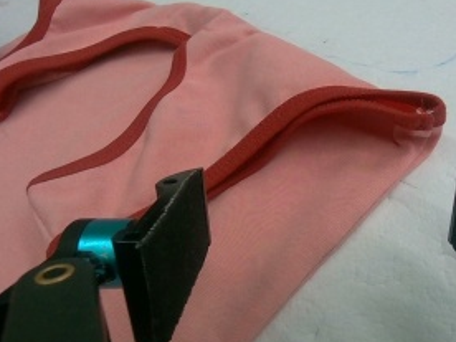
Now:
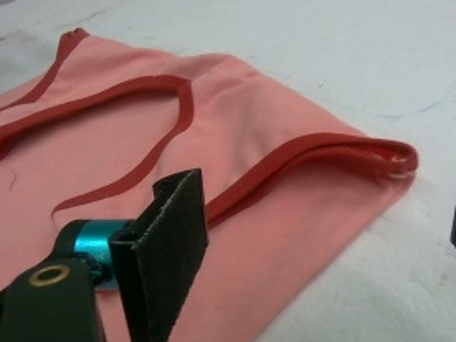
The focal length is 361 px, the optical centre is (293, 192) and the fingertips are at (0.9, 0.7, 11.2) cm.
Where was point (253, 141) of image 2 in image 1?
[254, 99]
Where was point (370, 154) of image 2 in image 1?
[389, 108]
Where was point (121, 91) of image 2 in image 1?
[118, 42]
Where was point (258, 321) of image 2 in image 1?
[269, 305]
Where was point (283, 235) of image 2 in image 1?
[292, 205]
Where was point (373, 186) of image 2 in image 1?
[392, 147]
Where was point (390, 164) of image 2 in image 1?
[415, 117]
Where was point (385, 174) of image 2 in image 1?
[407, 131]
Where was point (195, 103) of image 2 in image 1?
[188, 60]
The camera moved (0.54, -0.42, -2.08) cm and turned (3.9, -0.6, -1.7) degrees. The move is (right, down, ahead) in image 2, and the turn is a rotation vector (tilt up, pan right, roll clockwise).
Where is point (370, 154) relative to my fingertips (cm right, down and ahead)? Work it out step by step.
Match in image 1: (389, 108)
Lens distortion: small
Corrected for the turn = (389, 108) rotated by (-3.9, 0.6, 1.7) degrees = (394, 136)
Parallax in x = 394 - 370 = 24 px
Pixels from centre = 394 - 293 = 101 px
Depth = (focal length * move right - pixels from centre * move ahead) / parallax = (361 * 0.54 - 101 * (-2.08)) / 24 = (194.94 - (-210.08)) / 24 = 405.02 / 24 = 16.9 cm
Right of the camera = (x - centre x) * depth / focal length = (370 - 293) * 16.9 / 361 = 3.6 cm
Down from the camera = (y - centre y) * depth / focal length = (154 - 192) * 16.9 / 361 = -1.8 cm
From the fingertips = (right, down, depth) - fingertips = (3.6, -1.8, 16.9) - (0.9, 0.7, 11.2) = (2.7, -2.5, 5.7) cm
Between the fingers? no
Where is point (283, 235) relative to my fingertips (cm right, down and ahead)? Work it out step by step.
Match in image 1: (292, 205)
Lens distortion: small
Corrected for the turn = (292, 205) rotated by (-3.9, 0.6, 1.7) degrees = (295, 230)
Parallax in x = 295 - 283 = 12 px
Pixels from centre = 295 - 293 = 2 px
Depth = (focal length * move right - pixels from centre * move ahead) / parallax = (361 * 0.54 - 2 * (-2.08)) / 12 = (194.94 - (-4.16)) / 12 = 199.1 / 12 = 16.6 cm
Right of the camera = (x - centre x) * depth / focal length = (283 - 293) * 16.6 / 361 = -0.5 cm
Down from the camera = (y - centre y) * depth / focal length = (235 - 192) * 16.6 / 361 = 2.0 cm
From the fingertips = (right, down, depth) - fingertips = (-0.5, 2.0, 16.6) - (0.9, 0.7, 11.2) = (-1.4, 1.3, 5.4) cm
Between the fingers? no
